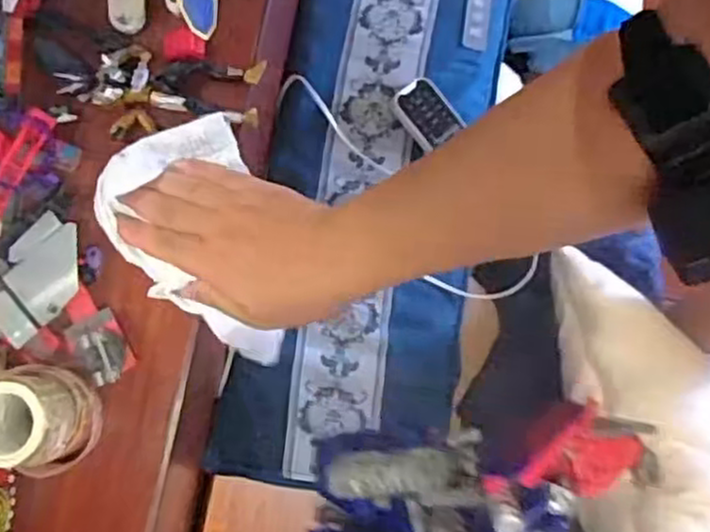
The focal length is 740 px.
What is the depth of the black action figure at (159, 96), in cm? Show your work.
Edge pixels: (56, 92), (265, 75)
Physical span ~ 13.8 cm
Apparent span = sqrt((265 - 56)**2 + (92 - 75)**2) = 210 px
Depth = focal length * physical span / apparent span = 740 * 13.8 / 210 = 48.6 cm
